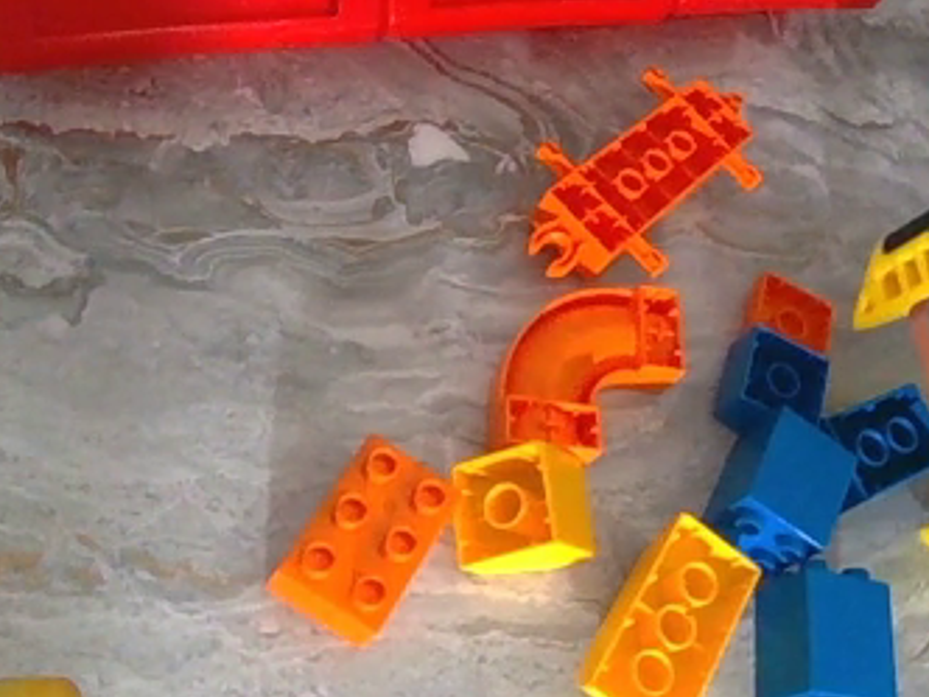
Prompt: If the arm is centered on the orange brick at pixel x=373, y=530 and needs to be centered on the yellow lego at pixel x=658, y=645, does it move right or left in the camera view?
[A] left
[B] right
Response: B

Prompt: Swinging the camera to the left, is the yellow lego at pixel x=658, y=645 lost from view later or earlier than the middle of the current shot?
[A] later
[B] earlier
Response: B

